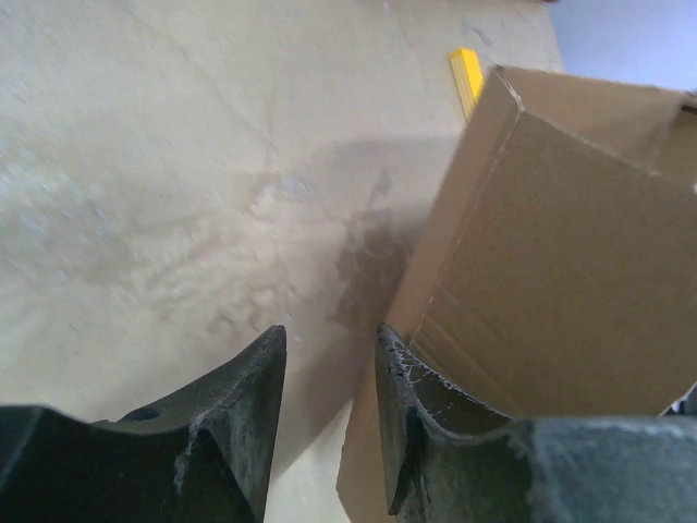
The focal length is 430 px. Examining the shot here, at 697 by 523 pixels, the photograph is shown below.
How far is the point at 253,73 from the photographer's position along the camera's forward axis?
225 mm

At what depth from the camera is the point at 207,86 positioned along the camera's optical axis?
205mm

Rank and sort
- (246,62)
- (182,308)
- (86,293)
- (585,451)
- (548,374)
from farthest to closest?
(246,62) → (182,308) → (86,293) → (548,374) → (585,451)

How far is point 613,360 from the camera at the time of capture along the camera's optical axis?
0.11 metres

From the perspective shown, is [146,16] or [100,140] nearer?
[100,140]

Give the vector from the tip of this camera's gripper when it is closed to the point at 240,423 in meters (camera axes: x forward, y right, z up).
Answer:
(-0.065, -0.014, -0.006)

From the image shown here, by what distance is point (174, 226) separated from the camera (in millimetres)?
183

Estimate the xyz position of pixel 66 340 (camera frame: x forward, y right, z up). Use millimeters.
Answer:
(149, -102, -27)

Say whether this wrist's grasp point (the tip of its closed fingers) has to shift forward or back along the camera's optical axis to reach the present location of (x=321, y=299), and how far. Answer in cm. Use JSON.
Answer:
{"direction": "forward", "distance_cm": 8.8}

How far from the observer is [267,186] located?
22.2 cm

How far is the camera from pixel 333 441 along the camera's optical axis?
0.23 m

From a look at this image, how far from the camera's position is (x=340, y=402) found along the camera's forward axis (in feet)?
0.78

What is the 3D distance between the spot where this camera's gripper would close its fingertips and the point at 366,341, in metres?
0.11

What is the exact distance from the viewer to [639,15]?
61.3 cm

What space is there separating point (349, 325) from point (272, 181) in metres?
0.09

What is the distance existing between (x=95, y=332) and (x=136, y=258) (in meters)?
0.03

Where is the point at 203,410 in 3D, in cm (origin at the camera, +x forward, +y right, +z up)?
(7.6, -2.7, -2.6)

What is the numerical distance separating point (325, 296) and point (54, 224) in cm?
13.1

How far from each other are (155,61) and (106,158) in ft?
0.17

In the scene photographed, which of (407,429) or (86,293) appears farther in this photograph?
(86,293)

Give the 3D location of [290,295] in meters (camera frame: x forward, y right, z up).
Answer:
(0.222, -0.033, -0.016)

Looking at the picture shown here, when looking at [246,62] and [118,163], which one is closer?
[118,163]

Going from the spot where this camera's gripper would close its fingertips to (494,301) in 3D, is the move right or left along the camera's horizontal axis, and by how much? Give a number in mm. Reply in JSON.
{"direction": "right", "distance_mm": 53}

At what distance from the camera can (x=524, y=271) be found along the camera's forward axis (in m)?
0.13

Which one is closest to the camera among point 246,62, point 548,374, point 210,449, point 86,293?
point 210,449

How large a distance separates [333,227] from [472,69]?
0.24m

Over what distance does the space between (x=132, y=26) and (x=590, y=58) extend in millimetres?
707
